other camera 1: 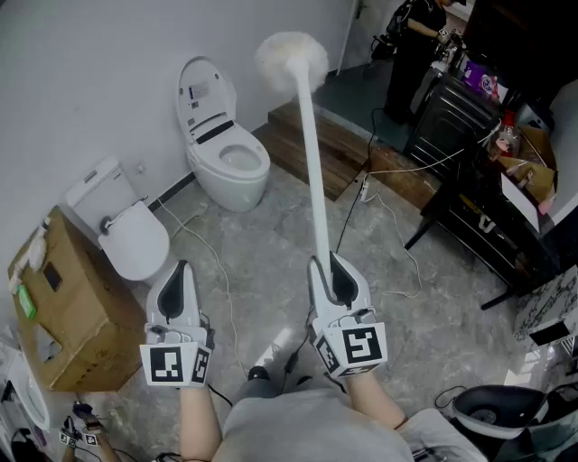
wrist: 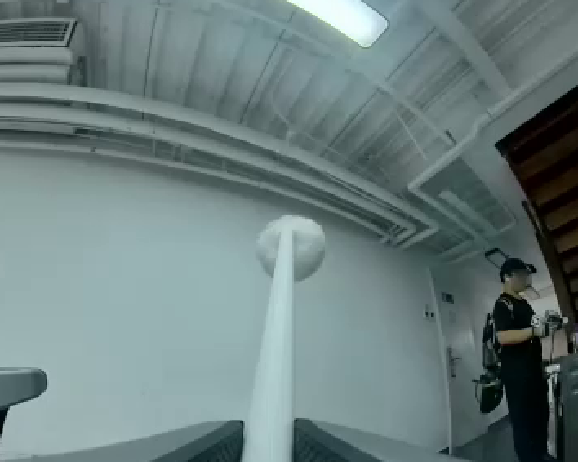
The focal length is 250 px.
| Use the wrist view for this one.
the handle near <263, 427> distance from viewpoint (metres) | 0.09 |
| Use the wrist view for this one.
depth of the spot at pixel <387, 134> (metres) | 1.96 |
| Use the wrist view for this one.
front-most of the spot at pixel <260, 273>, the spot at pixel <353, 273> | spot at pixel <260, 273> |
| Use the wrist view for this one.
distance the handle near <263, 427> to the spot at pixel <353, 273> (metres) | 2.14 |
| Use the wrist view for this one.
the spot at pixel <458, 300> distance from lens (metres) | 2.98 |
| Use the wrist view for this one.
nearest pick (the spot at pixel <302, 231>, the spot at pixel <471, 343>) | spot at pixel <302, 231> |
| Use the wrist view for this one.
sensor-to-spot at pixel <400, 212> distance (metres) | 2.34 |
